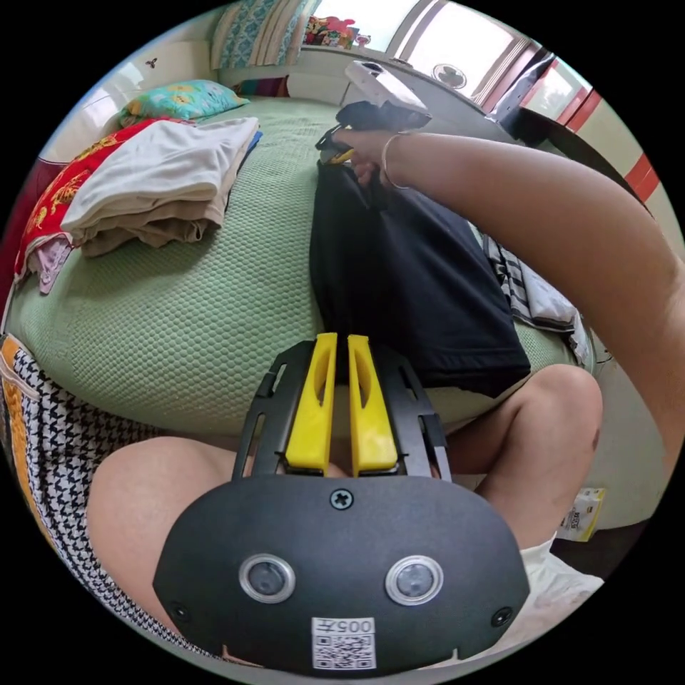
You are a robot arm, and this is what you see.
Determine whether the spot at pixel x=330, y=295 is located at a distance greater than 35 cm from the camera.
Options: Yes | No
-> No
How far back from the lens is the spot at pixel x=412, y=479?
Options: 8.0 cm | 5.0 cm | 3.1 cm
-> 5.0 cm
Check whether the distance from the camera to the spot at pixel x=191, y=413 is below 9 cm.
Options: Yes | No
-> No
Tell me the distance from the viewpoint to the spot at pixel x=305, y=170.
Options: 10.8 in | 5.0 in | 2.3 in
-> 10.8 in
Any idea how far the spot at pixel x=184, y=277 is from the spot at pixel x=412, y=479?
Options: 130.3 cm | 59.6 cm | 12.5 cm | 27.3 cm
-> 27.3 cm
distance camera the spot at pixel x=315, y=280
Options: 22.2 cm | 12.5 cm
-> 22.2 cm
